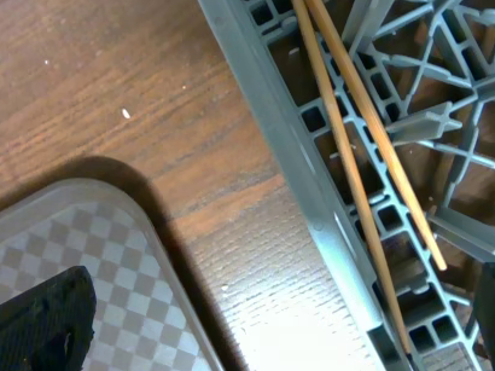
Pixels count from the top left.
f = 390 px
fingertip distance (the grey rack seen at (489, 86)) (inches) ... 7
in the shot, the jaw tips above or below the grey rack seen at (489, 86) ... below
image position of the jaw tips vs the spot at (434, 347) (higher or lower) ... higher
